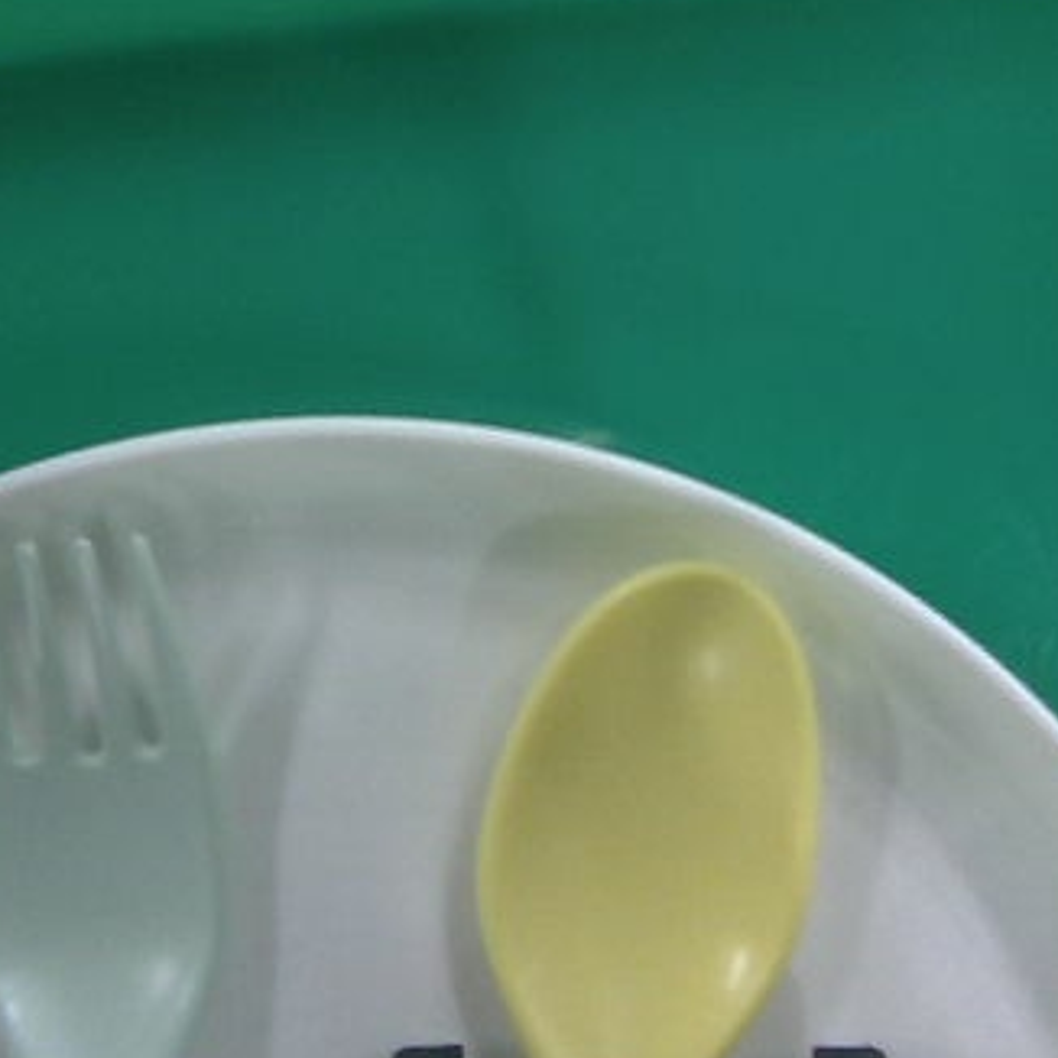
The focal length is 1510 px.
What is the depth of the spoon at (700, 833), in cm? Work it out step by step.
Real size ~ 3.4 cm
Edges: (482, 818), (819, 842)
Apparent size = sqrt((819 - 482)**2 + (842 - 818)**2) = 338 px
Depth = focal length * real size / apparent size = 1510 * 3.4 / 338 = 15.2 cm
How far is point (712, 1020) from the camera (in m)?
0.15
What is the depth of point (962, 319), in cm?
16.3
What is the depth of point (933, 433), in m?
0.16
